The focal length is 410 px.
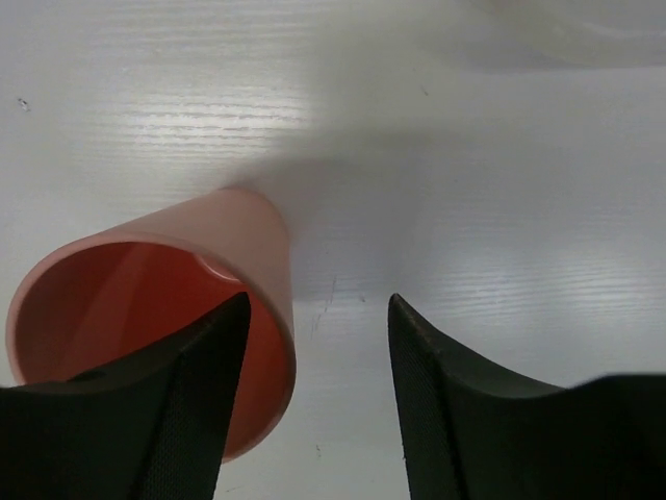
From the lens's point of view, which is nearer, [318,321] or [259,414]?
[259,414]

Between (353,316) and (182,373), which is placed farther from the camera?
(353,316)

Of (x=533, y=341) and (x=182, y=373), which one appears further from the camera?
(x=533, y=341)

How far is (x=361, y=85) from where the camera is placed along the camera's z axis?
0.213m

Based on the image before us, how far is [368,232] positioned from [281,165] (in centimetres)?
6.3

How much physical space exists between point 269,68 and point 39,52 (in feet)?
0.383

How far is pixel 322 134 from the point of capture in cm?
22.1

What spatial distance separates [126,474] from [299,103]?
0.621 feet

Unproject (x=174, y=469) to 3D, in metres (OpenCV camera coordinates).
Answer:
(-0.032, 0.043, 0.082)

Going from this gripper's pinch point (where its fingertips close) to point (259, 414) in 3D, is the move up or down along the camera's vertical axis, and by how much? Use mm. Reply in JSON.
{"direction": "down", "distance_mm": 38}

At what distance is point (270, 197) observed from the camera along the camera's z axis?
233 millimetres

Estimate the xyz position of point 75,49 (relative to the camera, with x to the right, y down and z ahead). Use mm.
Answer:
(-131, -104, 205)

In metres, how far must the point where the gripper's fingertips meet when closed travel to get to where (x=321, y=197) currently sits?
0.097

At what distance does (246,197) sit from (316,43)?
86mm

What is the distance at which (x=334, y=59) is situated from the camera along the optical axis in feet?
0.685

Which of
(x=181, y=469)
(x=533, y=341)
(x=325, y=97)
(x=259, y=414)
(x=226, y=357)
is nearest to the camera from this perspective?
(x=181, y=469)

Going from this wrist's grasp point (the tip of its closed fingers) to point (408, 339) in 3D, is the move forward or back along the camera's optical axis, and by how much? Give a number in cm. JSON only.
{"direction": "back", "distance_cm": 4.3}

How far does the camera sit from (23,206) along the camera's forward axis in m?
0.233

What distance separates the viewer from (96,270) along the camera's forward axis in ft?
0.487

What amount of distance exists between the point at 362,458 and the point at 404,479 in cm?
3.8

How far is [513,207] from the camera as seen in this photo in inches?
9.31

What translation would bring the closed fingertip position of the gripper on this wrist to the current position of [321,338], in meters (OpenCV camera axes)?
(-0.002, 0.038, 0.115)

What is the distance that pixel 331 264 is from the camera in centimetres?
24.7

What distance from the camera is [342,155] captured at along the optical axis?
22.5cm

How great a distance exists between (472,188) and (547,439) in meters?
0.205

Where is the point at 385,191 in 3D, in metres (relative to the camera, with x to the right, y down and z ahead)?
(0.030, -0.036, 0.232)

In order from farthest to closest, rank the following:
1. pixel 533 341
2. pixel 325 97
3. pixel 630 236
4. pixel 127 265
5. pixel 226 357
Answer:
1. pixel 533 341
2. pixel 630 236
3. pixel 325 97
4. pixel 127 265
5. pixel 226 357
